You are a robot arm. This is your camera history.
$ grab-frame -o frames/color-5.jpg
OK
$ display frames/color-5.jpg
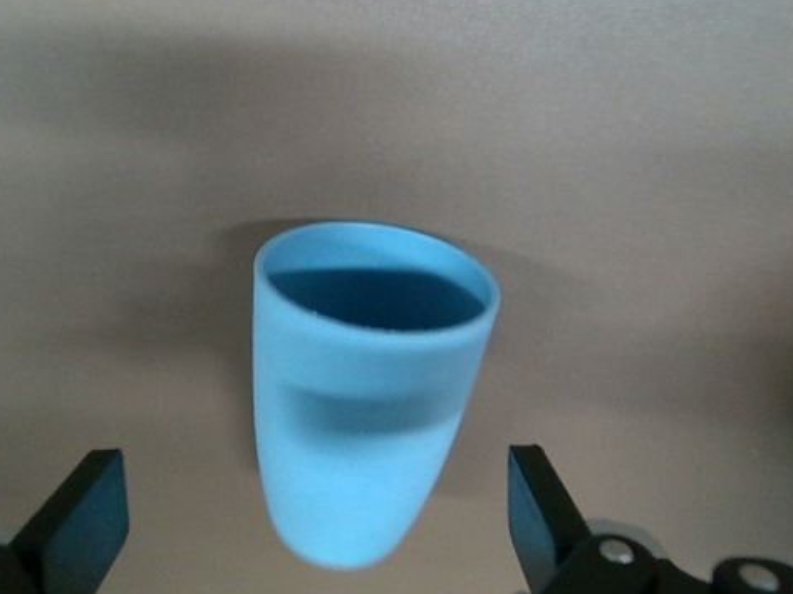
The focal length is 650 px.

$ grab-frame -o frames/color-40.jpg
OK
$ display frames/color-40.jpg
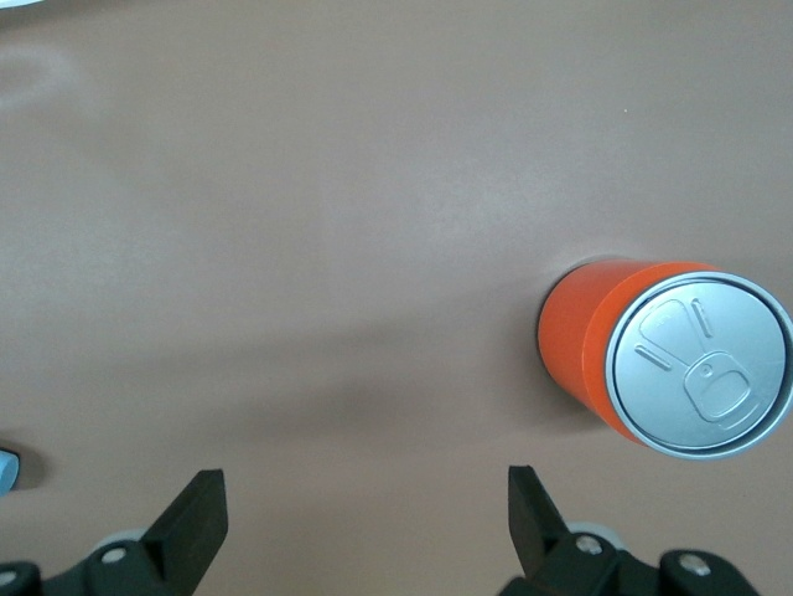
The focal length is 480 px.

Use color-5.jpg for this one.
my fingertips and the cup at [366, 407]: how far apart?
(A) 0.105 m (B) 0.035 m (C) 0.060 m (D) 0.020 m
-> (B) 0.035 m
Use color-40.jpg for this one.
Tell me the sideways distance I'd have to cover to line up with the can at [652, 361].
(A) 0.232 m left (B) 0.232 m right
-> (B) 0.232 m right
